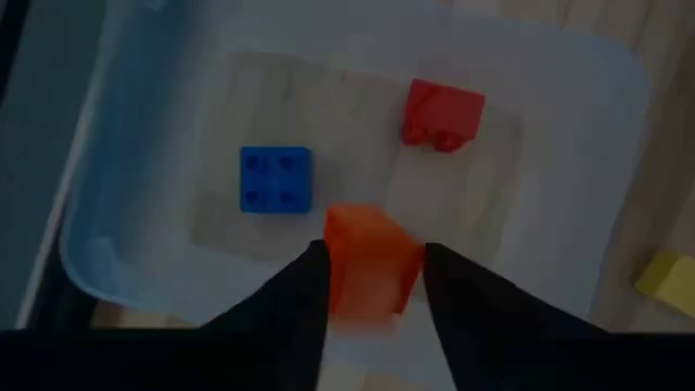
If you listed the objects in the order a Hebrew reader scans a line, which comes last, the yellow block at 667,280 or the blue block at 276,166?
The blue block.
Taking x as the pixel column, increasing rightward, which object would argmax over x return: the yellow block at 667,280 or the blue block at 276,166?
The yellow block.
Raising the minimum range of a depth filter until one of the blue block at 276,166 or the orange block at 377,255 is dropped, which goes first?
The orange block.
When a scanner sweeps this picture from top to bottom, does it reach the yellow block at 667,280 earlier than the blue block at 276,166?
No.
Relative to the orange block at 377,255, does the yellow block at 667,280 belong to the background or the foreground of the shot?
The background.
